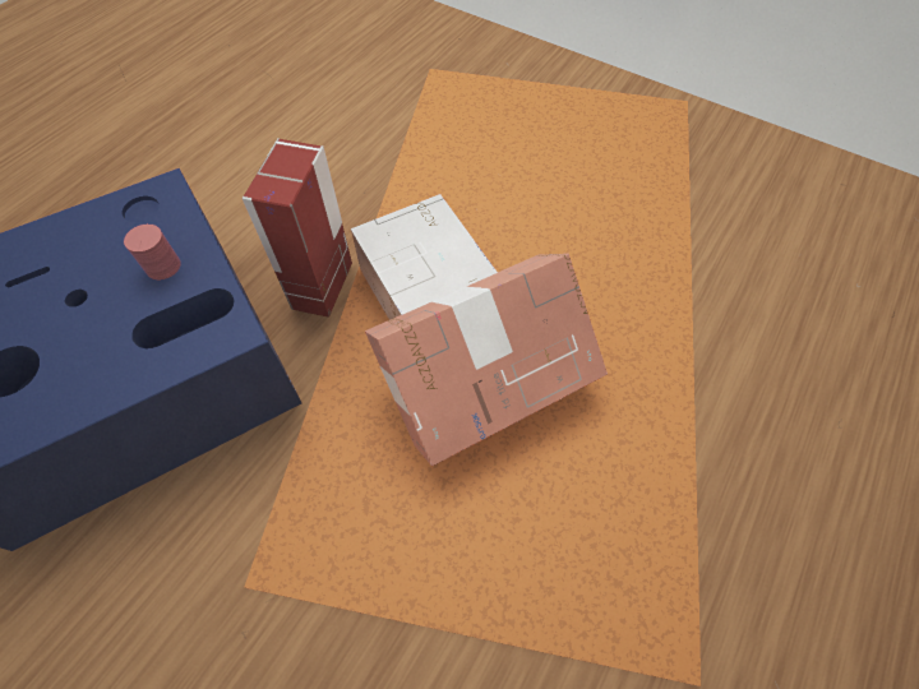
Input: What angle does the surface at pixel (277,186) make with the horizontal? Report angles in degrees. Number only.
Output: 0
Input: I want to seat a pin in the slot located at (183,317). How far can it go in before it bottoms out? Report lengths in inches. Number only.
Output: 1
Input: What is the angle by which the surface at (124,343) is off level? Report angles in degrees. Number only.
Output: 0
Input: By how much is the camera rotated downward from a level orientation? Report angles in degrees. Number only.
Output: 60
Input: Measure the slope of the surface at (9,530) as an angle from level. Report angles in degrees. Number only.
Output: 90
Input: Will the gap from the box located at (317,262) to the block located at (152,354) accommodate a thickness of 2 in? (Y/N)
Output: N
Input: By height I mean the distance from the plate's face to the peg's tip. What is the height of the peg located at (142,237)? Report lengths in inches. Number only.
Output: 1
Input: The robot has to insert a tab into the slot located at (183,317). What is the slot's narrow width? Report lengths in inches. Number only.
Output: 1
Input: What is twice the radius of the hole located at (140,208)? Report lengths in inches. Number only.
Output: 1
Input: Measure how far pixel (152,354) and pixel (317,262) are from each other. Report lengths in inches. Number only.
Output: 4
